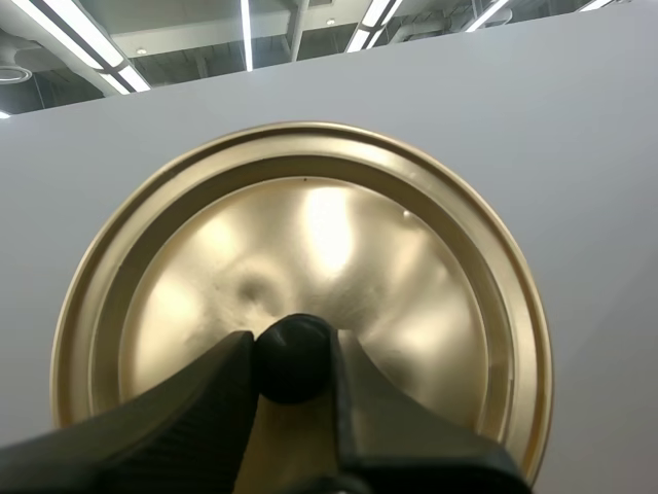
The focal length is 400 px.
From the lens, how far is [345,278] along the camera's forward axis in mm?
150

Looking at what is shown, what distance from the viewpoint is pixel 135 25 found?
226.6 cm

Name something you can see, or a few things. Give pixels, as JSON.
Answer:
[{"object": "gold lid", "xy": [411, 298]}]

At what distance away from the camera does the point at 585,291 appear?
19.75 inches

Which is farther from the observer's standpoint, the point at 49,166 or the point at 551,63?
the point at 551,63

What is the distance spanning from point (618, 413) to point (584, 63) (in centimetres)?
44.9

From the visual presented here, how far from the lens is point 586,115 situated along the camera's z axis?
18.68 inches

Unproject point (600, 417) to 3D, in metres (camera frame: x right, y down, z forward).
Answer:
(0.349, 0.226, 0.522)

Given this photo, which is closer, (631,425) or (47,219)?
(47,219)

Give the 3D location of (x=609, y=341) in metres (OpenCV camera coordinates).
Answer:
(0.354, 0.123, 0.514)

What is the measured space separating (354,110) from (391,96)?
0.045m

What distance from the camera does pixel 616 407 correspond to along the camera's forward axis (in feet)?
1.719

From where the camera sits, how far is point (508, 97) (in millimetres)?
455

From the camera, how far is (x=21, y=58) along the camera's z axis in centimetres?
200.4

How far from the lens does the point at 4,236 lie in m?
0.397

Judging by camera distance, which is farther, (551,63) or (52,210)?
(551,63)

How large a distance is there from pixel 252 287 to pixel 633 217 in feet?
1.777

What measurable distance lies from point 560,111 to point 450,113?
0.458 feet
